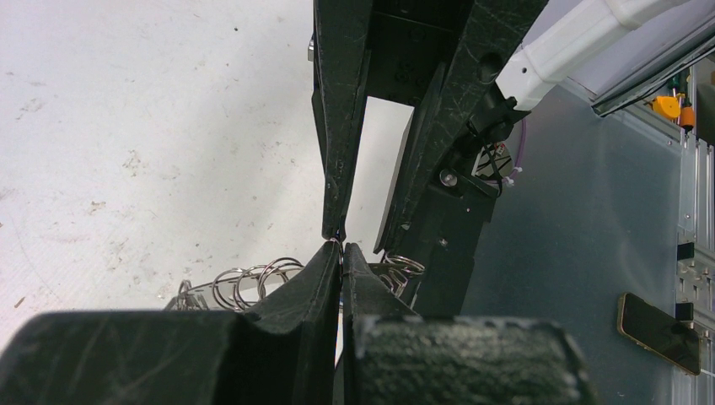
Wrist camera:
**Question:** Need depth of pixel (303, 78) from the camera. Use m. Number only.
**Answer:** 0.582

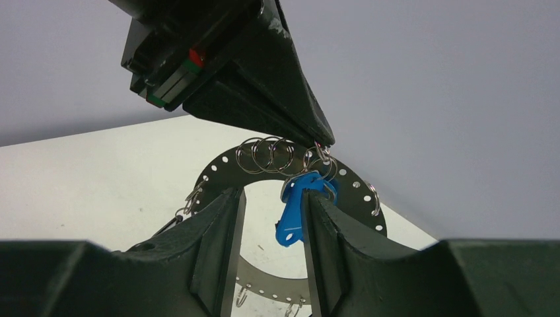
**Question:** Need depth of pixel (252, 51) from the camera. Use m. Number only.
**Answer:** 0.105

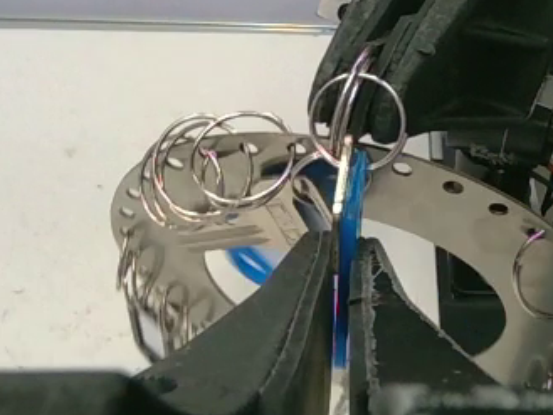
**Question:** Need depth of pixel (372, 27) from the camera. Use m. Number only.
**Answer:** 0.154

